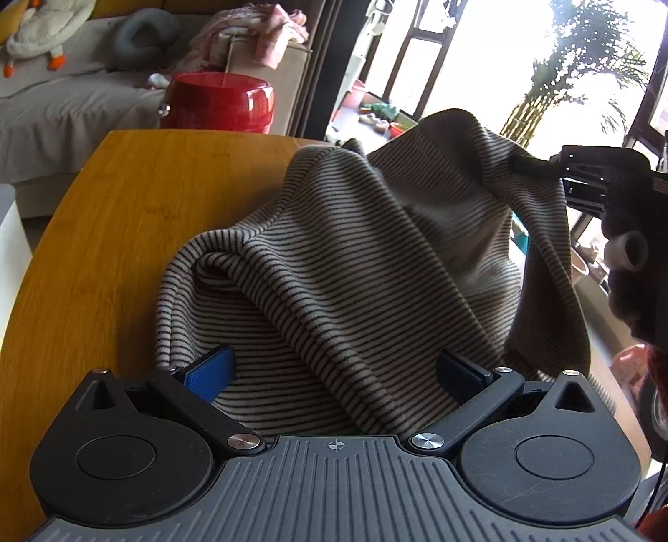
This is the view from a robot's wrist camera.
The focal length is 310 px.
**For this image, determine the depth of the red stool seen at (x=217, y=102). Answer in millimeters. Format: JSON**
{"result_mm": 492}

**Depth-wise, the point at (x=510, y=304) or the point at (x=322, y=72): which comes first? Format: JSON**
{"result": "point at (x=510, y=304)"}

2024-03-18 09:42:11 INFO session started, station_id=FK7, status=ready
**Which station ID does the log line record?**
The log line records station ID FK7.

**What's the depth to the wooden table seen at (x=105, y=234) (millimeters)? Format: JSON**
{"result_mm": 184}

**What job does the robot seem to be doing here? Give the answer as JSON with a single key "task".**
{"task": "handling a piece of fabric, perhaps to fold or spread it out"}

**Please report the distance between the lens and the point at (x=400, y=89). Answer in millimeters. Format: JSON**
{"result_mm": 3012}

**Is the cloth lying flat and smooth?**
No, it's bunched up.

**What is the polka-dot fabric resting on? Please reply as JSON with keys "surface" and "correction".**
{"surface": "a wooden table", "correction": "The fabric is striped, not polka-dot."}

